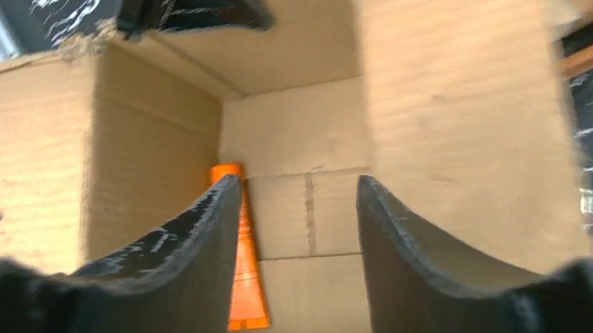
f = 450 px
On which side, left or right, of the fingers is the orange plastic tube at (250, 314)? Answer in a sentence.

I'd say left.

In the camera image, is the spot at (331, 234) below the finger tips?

Yes.

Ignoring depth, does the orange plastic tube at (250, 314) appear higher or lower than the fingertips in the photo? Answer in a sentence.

In the photo, the orange plastic tube at (250, 314) appears lower than the fingertips.

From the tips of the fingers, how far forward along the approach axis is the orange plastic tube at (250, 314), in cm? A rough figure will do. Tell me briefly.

Around 5 centimeters forward.

